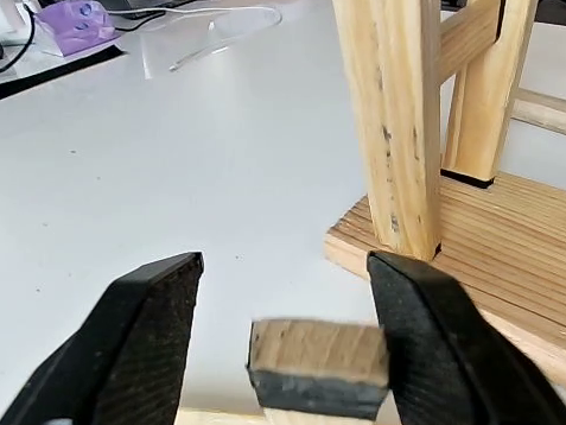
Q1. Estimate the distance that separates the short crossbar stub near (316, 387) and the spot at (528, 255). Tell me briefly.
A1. ~0.192 meters

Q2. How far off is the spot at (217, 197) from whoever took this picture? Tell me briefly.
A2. I'd say 0.325 meters.

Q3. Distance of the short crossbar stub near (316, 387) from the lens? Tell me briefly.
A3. 0.075 meters, roughly.

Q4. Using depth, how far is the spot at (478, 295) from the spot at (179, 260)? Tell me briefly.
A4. 0.169 meters

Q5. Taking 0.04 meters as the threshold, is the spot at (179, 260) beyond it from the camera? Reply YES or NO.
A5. YES

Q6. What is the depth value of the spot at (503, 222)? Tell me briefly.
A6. About 0.234 meters from the camera.

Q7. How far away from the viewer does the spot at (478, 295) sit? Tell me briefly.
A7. Estimated at 0.193 meters.

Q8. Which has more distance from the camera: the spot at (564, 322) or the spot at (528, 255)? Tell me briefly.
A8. The spot at (528, 255) is further away.

